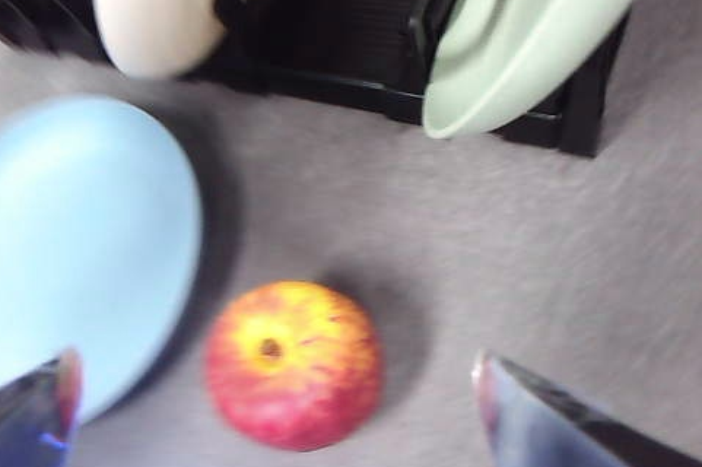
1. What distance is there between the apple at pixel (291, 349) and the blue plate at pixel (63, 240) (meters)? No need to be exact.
0.20 m
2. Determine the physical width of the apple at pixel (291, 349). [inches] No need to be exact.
3 in
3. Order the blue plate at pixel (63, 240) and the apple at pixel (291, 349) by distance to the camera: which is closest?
the apple
